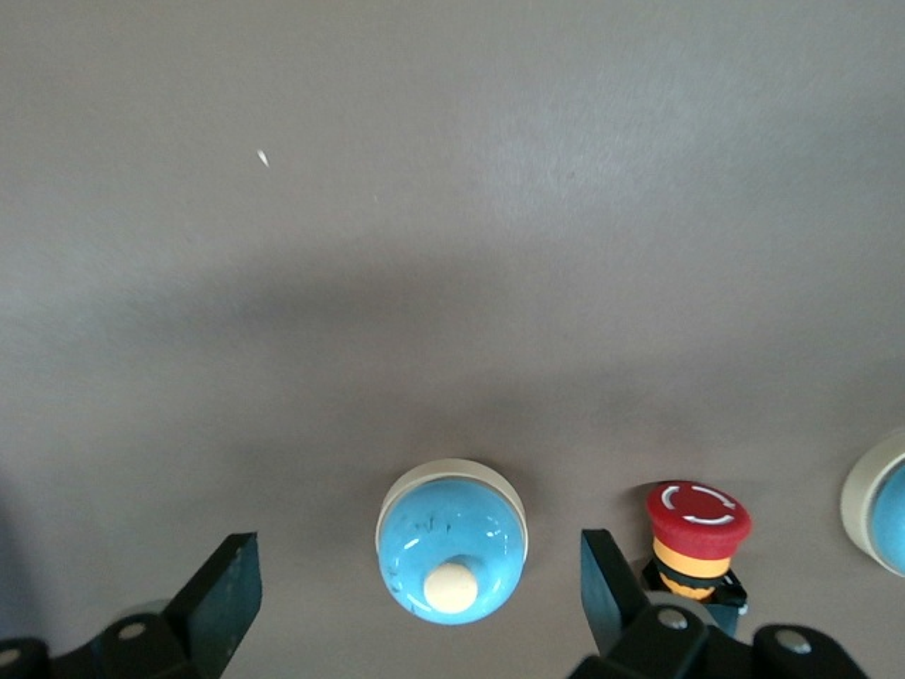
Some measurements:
the blue bell depth estimate:
203 mm
the red emergency-stop button at (696,531) → the blue bell at (450,541) length:
92 mm
the blue bell - width:
61 mm
depth to the red emergency-stop button:
203 mm
